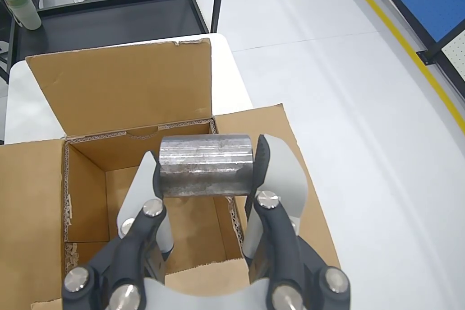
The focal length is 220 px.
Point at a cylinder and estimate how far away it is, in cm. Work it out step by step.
Location: (204, 165)
Opposite edges: (159, 167), (253, 164)
Size in pixels = √((253 - 159)² + (167 - 164)²) = 94 px
True size ≈ 4.8 cm
Depth = focal length × true size / size in pixels = 220 × 4.8 / 94 = 11.2 cm
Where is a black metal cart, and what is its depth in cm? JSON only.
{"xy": [114, 17], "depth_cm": 88.7}
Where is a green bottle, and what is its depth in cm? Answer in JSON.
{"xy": [21, 10], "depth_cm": 75.7}
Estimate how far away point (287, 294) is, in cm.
6.0
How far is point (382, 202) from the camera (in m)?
1.128
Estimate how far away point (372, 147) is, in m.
1.247
